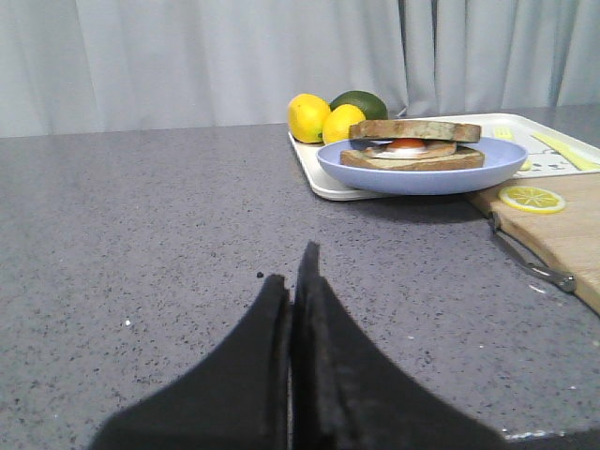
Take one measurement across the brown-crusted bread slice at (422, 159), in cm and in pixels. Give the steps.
True size ≈ 15.7 cm
Opposite edges: (340, 162), (484, 157)
Size in pixels = √((484 − 340)² + (162 − 157)²) = 144 px
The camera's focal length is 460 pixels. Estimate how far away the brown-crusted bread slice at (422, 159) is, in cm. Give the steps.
Depth = focal length × true size / size in pixels = 460 × 15.7 / 144 = 50.2 cm
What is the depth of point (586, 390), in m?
0.260
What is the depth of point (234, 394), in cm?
6.6
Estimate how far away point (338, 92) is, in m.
0.802
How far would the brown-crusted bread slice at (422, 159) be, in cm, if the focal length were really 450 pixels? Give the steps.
Depth = focal length × true size / size in pixels = 450 × 15.7 / 144 = 49.1 cm
